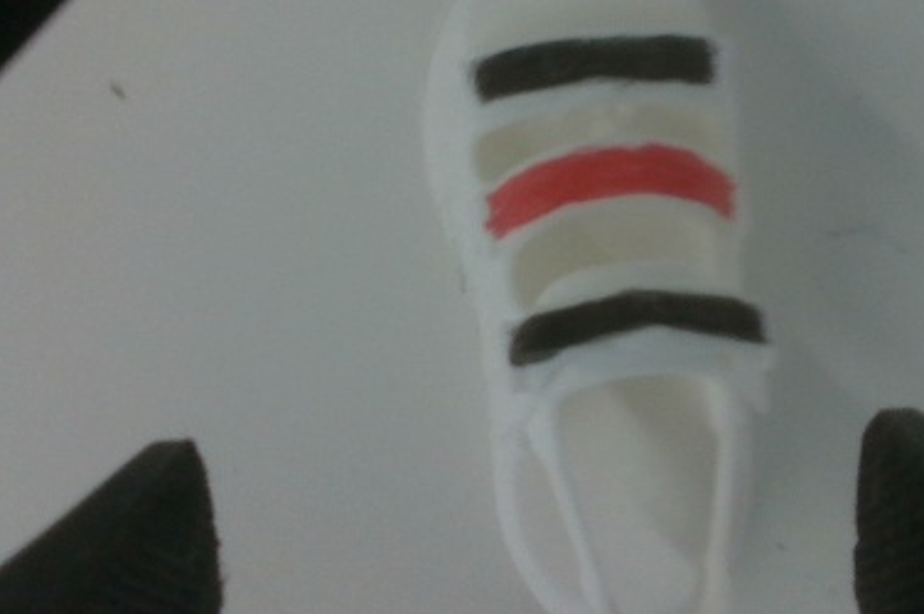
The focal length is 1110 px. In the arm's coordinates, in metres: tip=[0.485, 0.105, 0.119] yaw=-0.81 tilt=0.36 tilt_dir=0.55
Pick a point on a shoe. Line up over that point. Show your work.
Shoe: at (600, 293)
Going straight down, the gripper lands at: (509, 381)
Error right in the picture ≈ 0.015 m
Error up in the picture ≈ 0.015 m
Picture right, in the arm's axes = (cos(yaw), sin(yaw)) = (cos(-0.81), sin(-0.81)) = (0.689, -0.724)
Picture up, in the arm's axes = (-sin(yaw), cos(yaw)) = (0.724, 0.689)
Move = error right · picture right + error up · picture up = 0.015 · (0.689, -0.724) + 0.015 · (0.724, 0.689) = (0.021, -0.001) m
New position = tip + move = (0.485, 0.105) + (0.021, -0.001) = (0.506, 0.104) m
Length of the move = √(0.021² + (-0.001)²) = 0.021 m
Lined up before moving (within 0.02 m)? 0.021 ≥ 0.02, so no
